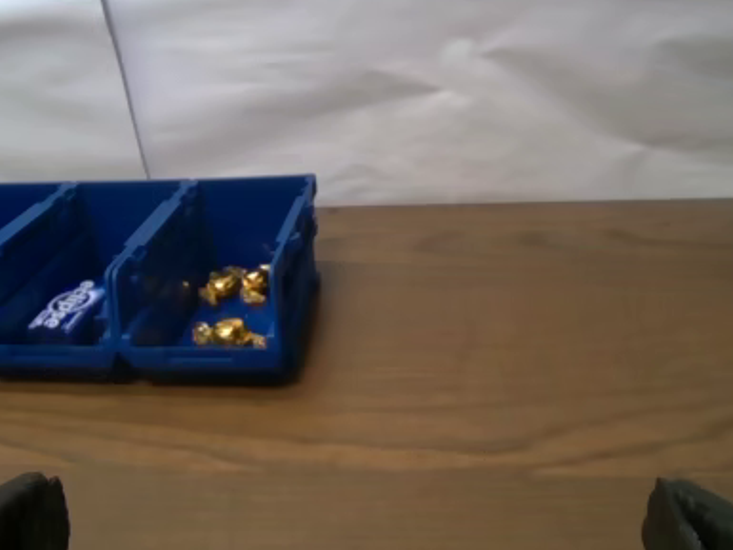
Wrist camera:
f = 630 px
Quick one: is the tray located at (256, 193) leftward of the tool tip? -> yes
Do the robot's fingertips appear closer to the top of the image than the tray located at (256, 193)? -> no
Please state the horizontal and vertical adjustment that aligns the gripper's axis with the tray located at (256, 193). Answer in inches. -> left by 3 inches, then down by 3 inches
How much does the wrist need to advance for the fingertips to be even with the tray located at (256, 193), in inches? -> 14 inches
